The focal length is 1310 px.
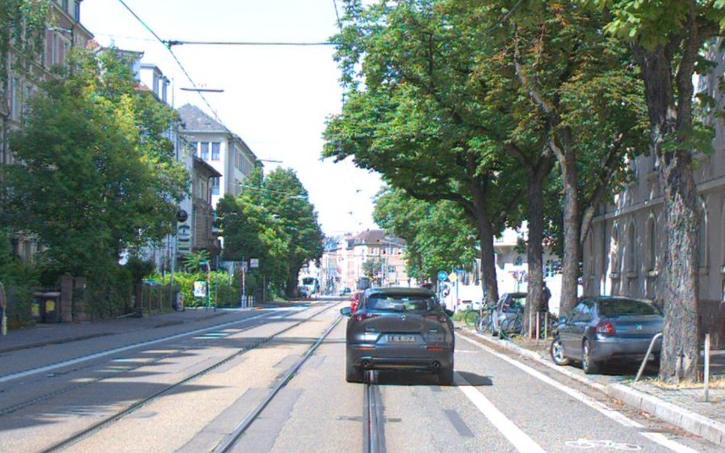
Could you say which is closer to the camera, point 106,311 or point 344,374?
point 344,374

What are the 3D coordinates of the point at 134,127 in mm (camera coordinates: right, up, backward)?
(-9344, 3861, -54174)

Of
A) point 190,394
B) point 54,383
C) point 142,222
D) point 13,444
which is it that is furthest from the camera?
point 142,222

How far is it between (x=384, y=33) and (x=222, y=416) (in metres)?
21.9

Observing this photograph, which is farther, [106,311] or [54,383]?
[106,311]

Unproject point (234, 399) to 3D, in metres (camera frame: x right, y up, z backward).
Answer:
(-1.80, -2.31, -18.33)

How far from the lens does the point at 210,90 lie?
5110cm

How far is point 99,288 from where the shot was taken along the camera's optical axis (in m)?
54.1

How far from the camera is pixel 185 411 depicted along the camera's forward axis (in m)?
16.2

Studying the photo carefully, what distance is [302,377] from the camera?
2296 centimetres

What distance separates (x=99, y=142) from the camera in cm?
5183

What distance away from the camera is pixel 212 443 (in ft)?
43.1

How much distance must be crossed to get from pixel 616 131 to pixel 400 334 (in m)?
13.0

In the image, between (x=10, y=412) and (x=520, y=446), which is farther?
(x=10, y=412)

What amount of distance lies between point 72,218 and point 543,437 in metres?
40.0

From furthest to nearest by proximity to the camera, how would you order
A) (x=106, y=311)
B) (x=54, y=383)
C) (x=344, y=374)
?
(x=106, y=311)
(x=344, y=374)
(x=54, y=383)

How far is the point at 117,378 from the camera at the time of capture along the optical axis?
869 inches

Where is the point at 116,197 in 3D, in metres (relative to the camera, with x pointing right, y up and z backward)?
(-11.06, 1.22, -59.23)

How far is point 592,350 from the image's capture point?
24.9m

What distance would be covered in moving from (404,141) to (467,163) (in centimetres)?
319

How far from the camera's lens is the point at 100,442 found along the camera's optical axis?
1298cm

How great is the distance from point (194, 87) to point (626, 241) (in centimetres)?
1768

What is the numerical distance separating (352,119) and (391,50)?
13892mm
